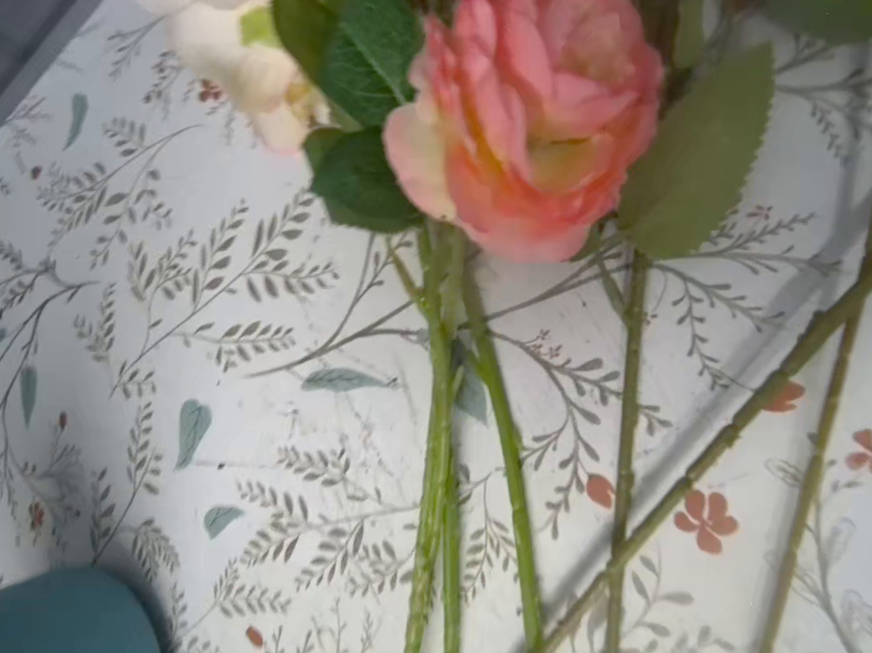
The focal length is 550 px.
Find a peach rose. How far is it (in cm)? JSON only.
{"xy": [524, 129], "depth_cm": 12.6}
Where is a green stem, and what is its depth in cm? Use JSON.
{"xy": [491, 372], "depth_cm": 18.4}
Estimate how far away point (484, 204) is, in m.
0.14
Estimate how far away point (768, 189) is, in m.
0.16
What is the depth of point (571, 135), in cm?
12.8
